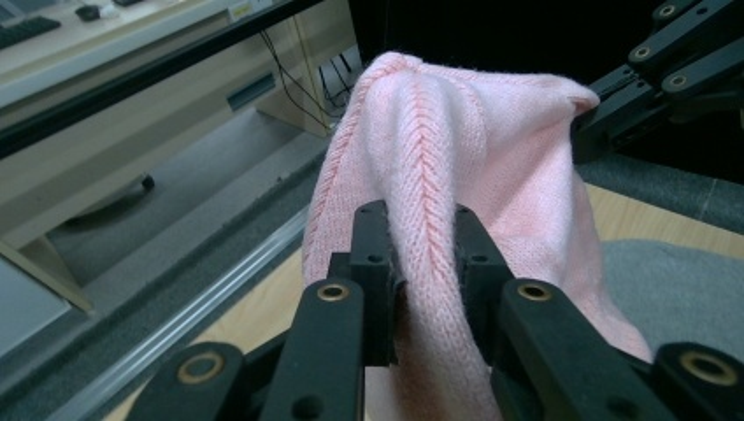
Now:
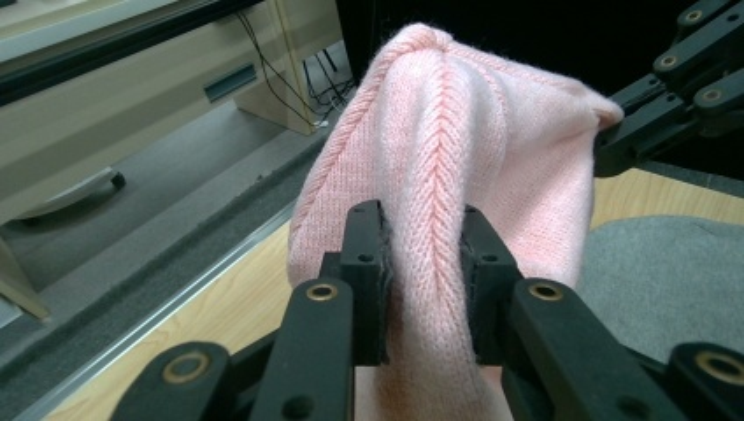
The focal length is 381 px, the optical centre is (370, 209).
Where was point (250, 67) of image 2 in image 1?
[269, 76]
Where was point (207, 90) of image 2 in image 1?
[230, 99]
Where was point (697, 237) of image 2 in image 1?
[660, 260]
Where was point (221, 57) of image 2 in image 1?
[242, 67]
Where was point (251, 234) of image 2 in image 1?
[272, 234]
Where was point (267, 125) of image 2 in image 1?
[285, 127]
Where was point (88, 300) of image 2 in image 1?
[126, 296]
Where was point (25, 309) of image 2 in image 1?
[73, 303]
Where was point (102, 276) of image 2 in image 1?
[138, 273]
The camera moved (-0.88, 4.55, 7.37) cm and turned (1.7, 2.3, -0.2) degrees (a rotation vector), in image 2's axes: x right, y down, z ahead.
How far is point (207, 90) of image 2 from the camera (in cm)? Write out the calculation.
Same point in image 1: (230, 99)
Lens distortion: small
Corrected for the turn = (230, 99) rotated by (-1.7, -2.3, 0.2) degrees = (214, 109)
Disparity in y = 109 - 90 = 19 px
Pixels from centre = 109 - 209 = -100 px
Depth = (focal length × move down - pixels from centre × move ahead) / disparity = (381 × 4.55 - (-100) × 7.37) / 19 = (1733.55 - (-737)) / 19 = 2470.55 / 19 = 130.0 cm
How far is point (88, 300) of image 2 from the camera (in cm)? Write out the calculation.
Same point in image 1: (126, 296)
Lens distortion: small
Corrected for the turn = (126, 296) rotated by (-1.7, -2.3, 0.2) degrees = (102, 310)
Disparity in x = 102 - 88 = 14 px
Pixels from centre = 102 - 370 = -268 px
Depth = (focal length × move right - pixels from centre × move ahead) / disparity = (381 × (-0.88) - (-268) × 7.37) / 14 = (-335.28 - (-1975.16)) / 14 = 1639.88 / 14 = 117.1 cm
